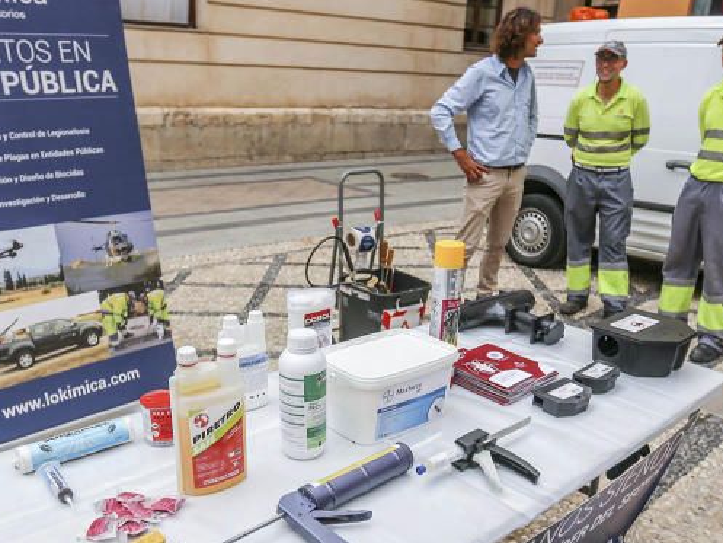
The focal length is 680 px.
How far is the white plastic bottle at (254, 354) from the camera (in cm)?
195.7
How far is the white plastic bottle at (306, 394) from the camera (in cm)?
163.2
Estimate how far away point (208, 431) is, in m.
1.50
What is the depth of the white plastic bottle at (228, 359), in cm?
155.2
